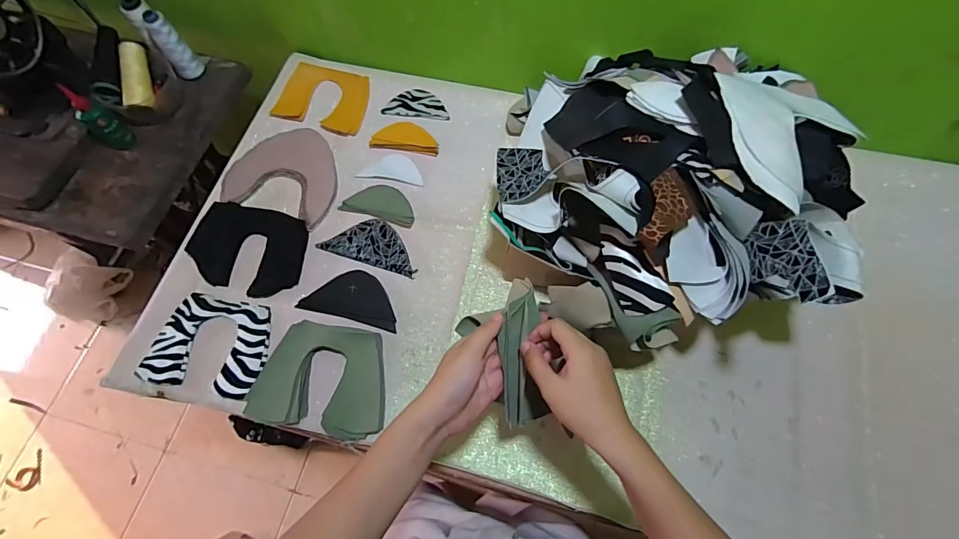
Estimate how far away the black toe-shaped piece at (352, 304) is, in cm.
61.3
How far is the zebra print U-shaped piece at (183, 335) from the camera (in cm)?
58.6
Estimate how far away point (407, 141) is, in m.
0.697
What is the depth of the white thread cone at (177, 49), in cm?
73.5
